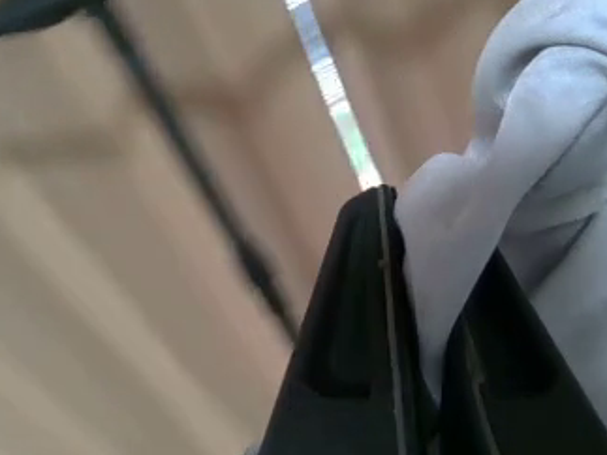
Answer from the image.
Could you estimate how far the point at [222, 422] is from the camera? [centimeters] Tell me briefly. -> Approximately 104.1 cm.
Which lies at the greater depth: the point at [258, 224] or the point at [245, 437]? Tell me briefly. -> the point at [245, 437]
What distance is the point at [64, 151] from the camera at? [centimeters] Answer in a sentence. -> Its depth is about 72.9 cm.
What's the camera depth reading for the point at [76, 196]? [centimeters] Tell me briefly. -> Roughly 76.4 cm.
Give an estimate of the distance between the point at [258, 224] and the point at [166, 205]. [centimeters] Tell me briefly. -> About 12.3 cm.
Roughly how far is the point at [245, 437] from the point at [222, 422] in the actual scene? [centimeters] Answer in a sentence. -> They're about 6.0 cm apart.
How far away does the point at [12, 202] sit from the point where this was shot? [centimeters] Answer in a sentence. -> That's 76.3 cm.
